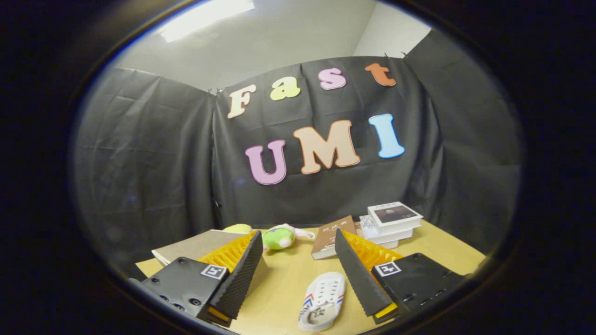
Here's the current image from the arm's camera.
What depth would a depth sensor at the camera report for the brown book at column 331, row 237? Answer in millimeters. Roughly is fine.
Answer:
532mm
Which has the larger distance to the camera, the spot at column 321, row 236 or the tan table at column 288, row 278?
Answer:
The spot at column 321, row 236
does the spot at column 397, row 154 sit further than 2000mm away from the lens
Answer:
No
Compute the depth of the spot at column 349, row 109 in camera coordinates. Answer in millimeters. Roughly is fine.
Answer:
917mm
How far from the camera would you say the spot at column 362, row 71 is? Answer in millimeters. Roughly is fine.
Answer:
869mm
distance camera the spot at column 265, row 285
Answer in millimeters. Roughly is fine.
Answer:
319mm
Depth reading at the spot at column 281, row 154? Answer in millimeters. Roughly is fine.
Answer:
1028mm
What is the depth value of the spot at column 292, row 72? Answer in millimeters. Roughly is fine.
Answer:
1021mm
